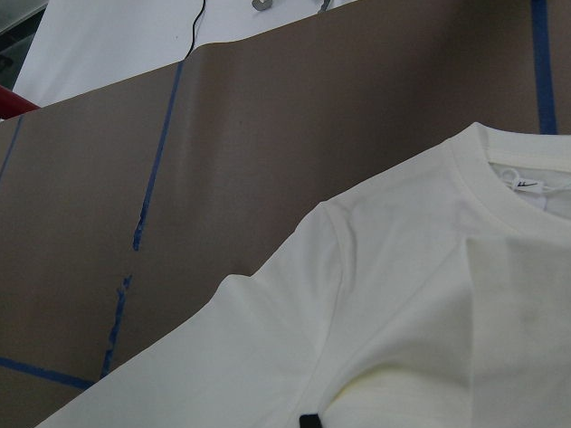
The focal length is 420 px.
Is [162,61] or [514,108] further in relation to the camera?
[162,61]

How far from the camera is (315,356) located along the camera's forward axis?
0.312 m

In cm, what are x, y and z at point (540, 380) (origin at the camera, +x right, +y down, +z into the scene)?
(14.2, 9.3, 23.1)

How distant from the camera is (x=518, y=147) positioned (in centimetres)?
28.9

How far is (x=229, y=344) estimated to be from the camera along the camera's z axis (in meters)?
0.356

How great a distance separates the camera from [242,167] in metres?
0.422

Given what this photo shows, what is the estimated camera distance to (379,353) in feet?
0.853

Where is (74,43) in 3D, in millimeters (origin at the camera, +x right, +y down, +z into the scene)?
(-508, -411, 1010)

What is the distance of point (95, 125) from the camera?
606 millimetres

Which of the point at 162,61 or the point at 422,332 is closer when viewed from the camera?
the point at 422,332

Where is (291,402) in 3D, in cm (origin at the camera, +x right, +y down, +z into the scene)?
(0.5, 13.8, 30.7)

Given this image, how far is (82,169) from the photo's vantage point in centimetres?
58.1

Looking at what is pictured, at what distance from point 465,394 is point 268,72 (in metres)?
0.353

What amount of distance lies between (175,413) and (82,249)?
25.4 cm

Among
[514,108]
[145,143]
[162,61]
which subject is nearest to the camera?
[514,108]

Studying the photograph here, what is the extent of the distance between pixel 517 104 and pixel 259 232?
0.229 m

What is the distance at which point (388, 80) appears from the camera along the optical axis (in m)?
0.366

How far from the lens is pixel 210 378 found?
354 mm

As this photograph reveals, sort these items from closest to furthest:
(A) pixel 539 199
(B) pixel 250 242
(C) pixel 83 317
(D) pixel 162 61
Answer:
1. (A) pixel 539 199
2. (B) pixel 250 242
3. (C) pixel 83 317
4. (D) pixel 162 61

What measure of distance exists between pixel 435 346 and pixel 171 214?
0.305m

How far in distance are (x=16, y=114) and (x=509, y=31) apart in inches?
37.61

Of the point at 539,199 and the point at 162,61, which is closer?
the point at 539,199
